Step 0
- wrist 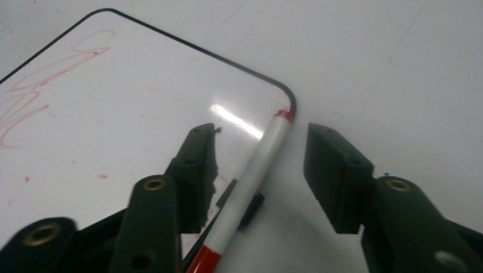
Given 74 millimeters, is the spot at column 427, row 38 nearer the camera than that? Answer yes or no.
No
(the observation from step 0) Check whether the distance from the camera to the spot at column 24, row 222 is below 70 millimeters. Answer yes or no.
No
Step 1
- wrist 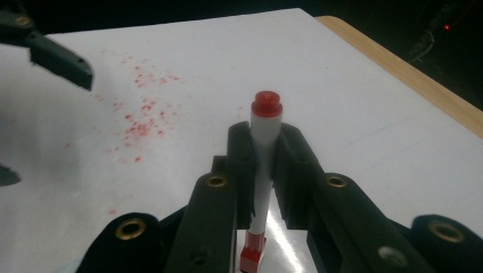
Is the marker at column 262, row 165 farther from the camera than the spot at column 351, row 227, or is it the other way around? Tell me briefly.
The marker at column 262, row 165.
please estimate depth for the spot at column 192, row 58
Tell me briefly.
That's 301 millimeters.
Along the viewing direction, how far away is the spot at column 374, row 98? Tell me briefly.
Roughly 296 millimeters.
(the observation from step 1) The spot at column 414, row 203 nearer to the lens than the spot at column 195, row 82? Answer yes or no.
Yes
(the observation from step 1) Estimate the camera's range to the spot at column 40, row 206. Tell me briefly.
About 166 millimeters.
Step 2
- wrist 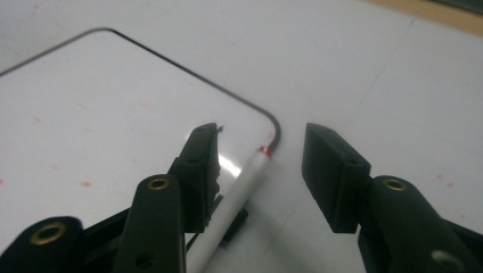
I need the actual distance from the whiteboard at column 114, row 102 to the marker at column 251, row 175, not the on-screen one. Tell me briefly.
Around 111 millimeters, point to point.
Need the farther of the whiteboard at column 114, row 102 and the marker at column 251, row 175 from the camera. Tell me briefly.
The whiteboard lies farther out.
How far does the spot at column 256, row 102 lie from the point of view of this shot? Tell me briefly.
About 179 millimeters from the camera.
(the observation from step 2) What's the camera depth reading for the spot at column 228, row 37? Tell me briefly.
Looks like 229 millimeters.
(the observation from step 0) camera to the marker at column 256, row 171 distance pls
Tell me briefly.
Approximately 128 millimeters.
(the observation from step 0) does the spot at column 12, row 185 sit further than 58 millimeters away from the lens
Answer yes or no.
Yes
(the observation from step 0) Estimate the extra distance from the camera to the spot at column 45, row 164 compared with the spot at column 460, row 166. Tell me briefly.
That's about 28 millimeters.
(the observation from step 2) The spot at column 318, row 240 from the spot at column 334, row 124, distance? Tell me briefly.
About 79 millimeters.
